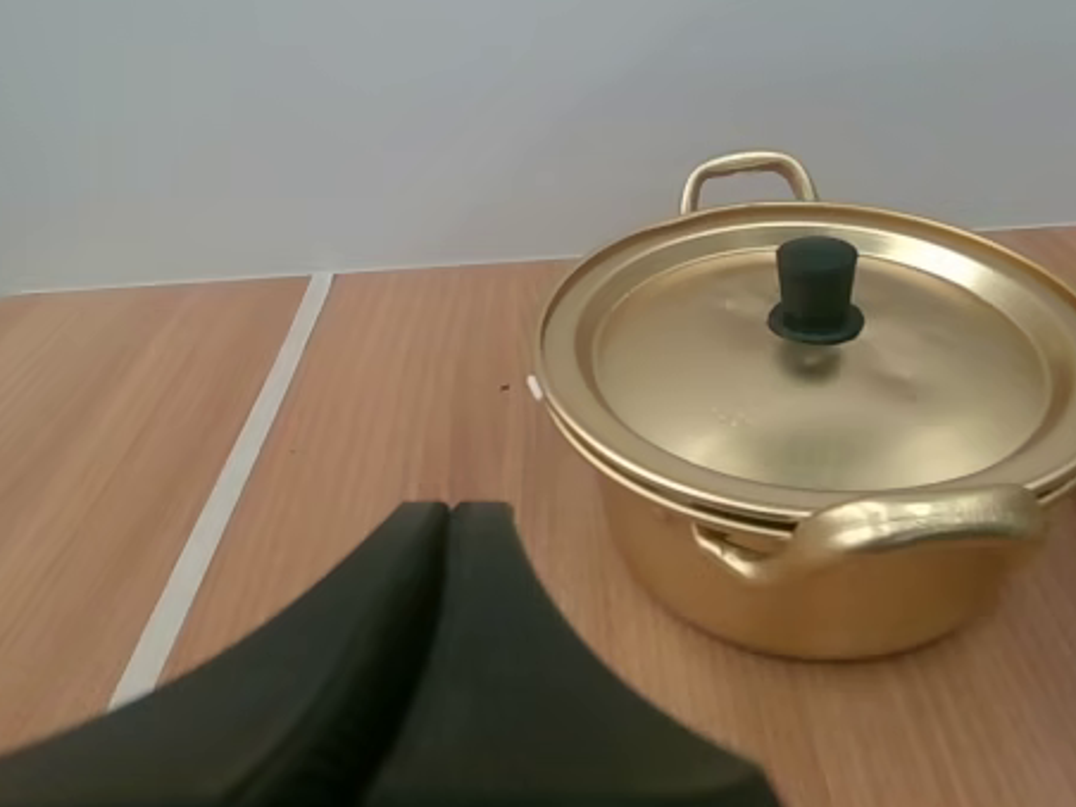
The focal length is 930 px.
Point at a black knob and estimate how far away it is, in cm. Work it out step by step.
Position in the image: (812, 313)
Edges: (816, 236), (816, 343)
Size in pixels = 343 - 236 = 107 px
Actual size ≈ 3.1 cm
Depth = focal length * actual size / size in pixels = 930 * 3.1 / 107 = 26.9 cm
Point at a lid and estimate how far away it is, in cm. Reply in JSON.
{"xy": [791, 358], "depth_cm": 26.6}
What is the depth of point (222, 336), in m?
0.457
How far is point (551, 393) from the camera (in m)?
0.264
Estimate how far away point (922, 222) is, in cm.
33.2
